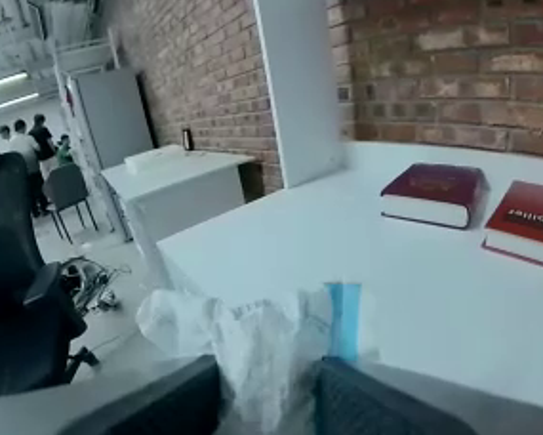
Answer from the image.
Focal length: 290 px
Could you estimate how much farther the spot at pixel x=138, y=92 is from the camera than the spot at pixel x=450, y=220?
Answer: 1.832 m
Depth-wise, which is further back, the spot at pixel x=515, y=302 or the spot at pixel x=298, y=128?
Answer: the spot at pixel x=298, y=128
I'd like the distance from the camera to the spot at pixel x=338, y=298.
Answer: 0.119 m
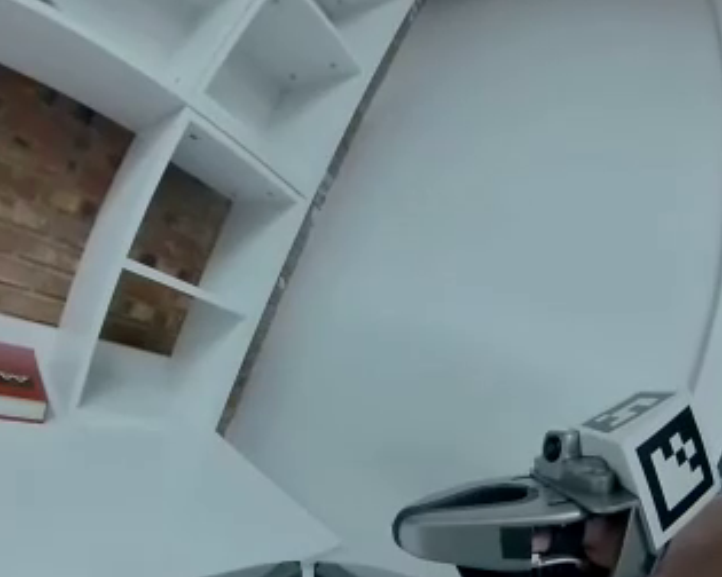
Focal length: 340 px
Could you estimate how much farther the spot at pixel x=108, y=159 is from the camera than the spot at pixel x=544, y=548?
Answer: 0.495 m
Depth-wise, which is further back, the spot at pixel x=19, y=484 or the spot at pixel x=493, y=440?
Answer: the spot at pixel x=493, y=440
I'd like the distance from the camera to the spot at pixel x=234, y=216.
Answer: 0.796 m
